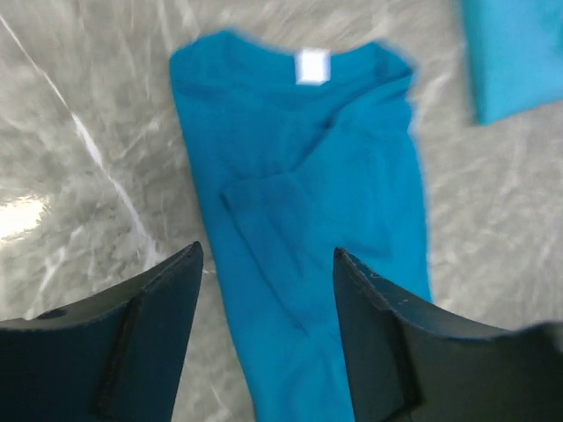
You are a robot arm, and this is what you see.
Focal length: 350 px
From the camera's view, the hand is located, with respect to the small white label, on the left.
Vertical direction in the photo, the cloth at <305, 170> to the small white label: up.
